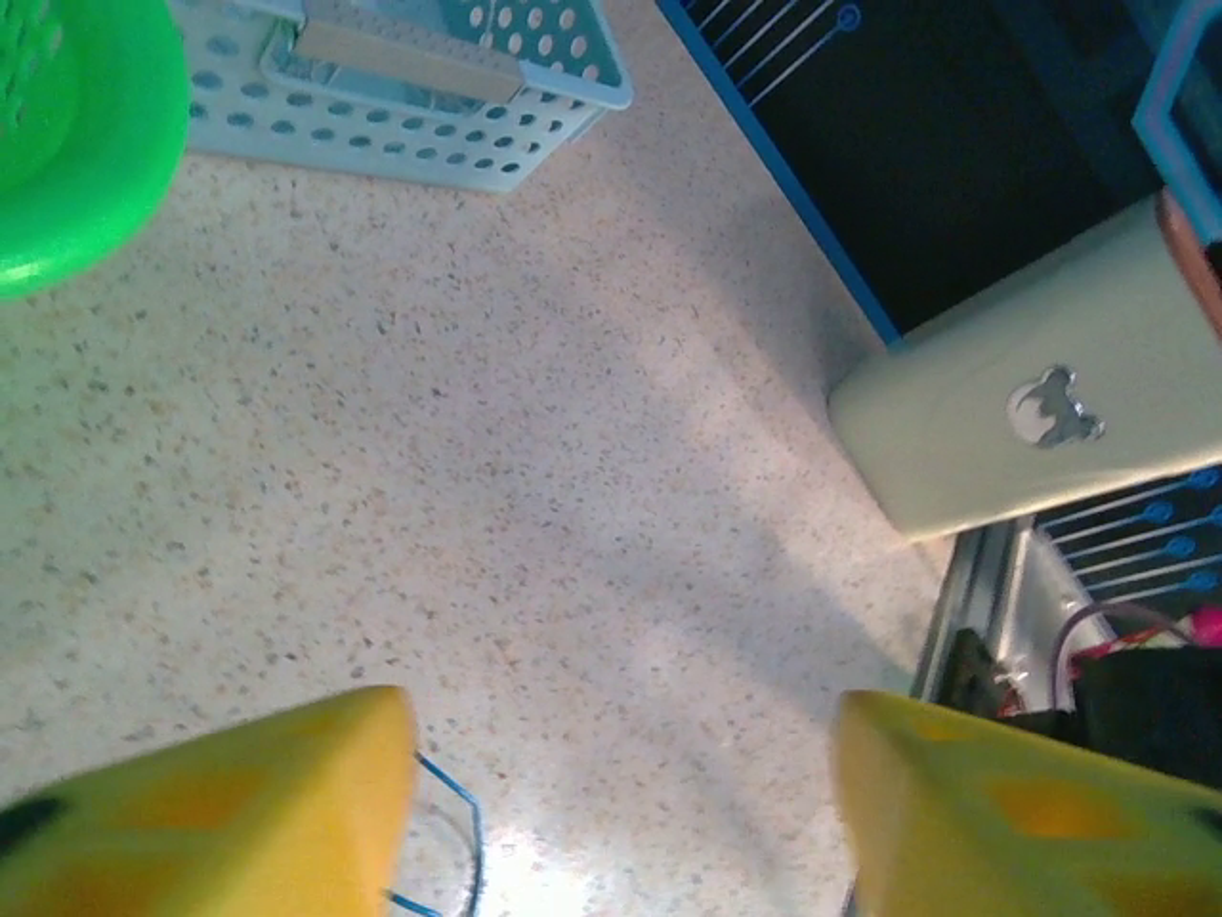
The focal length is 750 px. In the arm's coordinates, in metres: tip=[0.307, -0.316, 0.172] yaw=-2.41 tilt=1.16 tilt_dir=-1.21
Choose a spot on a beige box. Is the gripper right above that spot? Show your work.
Beige box: at (1032, 402)
Going straight down, the gripper lands at: (245, 819)
Error right in the image ~ 0.325 m
Error up in the image ~ 0.224 m
Image right, in the arm's axes = (cos(yaw), sin(yaw)) = (cos(-2.41), sin(-2.41)) = (-0.744, -0.668)
Image up, in the arm's axes = (-sin(yaw), cos(yaw)) = (0.668, -0.744)
Move = error right * image right + error up * image up = 0.325 * (-0.744, -0.668) + 0.224 * (0.668, -0.744) = (-0.092, -0.384) m
Goal = tip + move = (0.307, -0.316) + (-0.092, -0.384) = (0.215, -0.700) m
Length of the move = sqrt((-0.092)**2 + (-0.384)**2) = 0.395 m
Lined up (within 0.02 m)? 0.395 >= 0.02, so no
